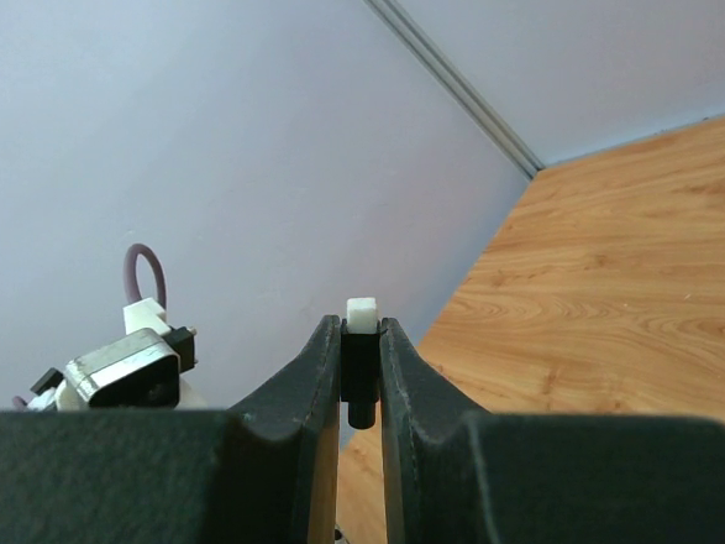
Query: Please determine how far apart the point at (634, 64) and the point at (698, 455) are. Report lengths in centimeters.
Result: Approx. 78.3 cm
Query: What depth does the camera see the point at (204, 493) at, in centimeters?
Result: Approx. 3.1 cm
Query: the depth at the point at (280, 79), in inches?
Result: Approx. 31.7 in
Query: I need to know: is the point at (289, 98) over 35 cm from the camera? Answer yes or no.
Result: Yes
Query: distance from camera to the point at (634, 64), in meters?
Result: Approx. 0.659 m
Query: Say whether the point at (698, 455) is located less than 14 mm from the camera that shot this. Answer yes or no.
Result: No
